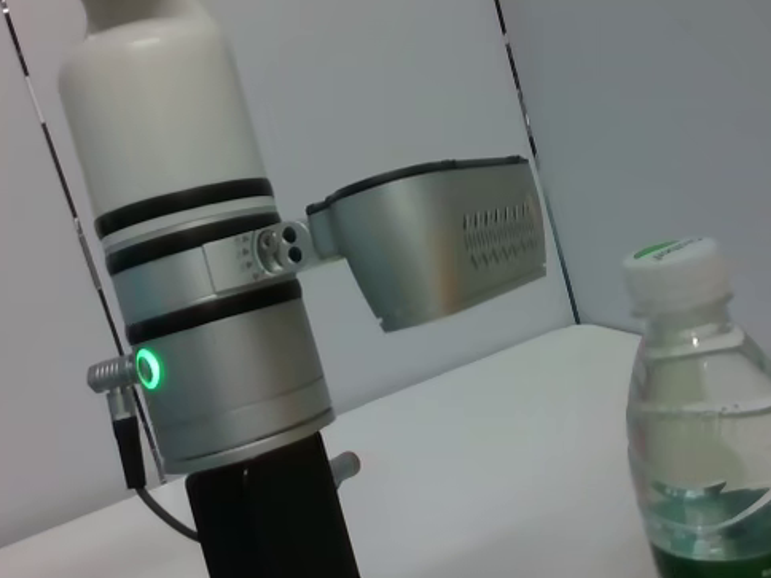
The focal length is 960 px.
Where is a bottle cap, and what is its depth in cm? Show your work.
Pixel: (676, 276)
Edge pixels: (629, 288), (724, 264)
Apparent span = √((724 - 629)² + (288 - 264)²) = 98 px
Physical span ≈ 3.1 cm
Distance from the camera = focal length · physical span / apparent span = 960 · 3.1 / 98 = 30.4 cm
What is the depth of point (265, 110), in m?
0.817
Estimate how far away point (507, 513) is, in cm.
57.1
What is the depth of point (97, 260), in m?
0.780
